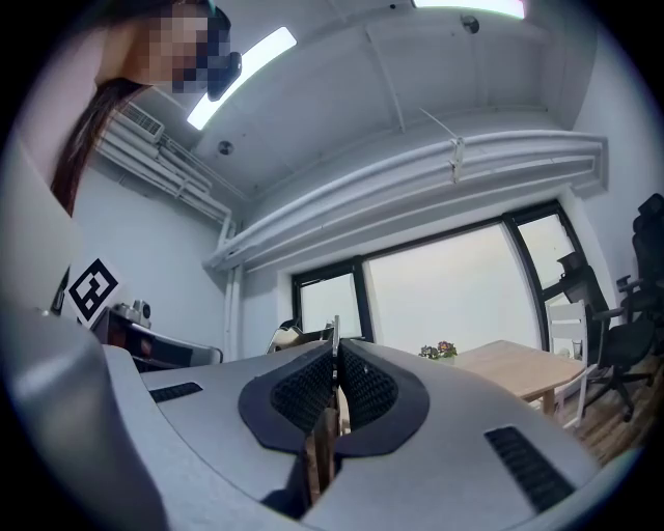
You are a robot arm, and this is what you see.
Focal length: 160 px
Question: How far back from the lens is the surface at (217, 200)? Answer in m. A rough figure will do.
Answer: I'd say 2.06 meters.

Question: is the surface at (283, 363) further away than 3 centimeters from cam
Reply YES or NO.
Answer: YES

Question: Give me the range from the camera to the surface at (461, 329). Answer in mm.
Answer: 1133 millimeters from the camera.

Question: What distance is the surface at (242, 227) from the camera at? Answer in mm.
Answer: Approximately 2432 millimeters.

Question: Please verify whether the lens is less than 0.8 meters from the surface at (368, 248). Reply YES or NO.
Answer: NO

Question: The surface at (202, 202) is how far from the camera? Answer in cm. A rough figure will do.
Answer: Approximately 175 centimeters.

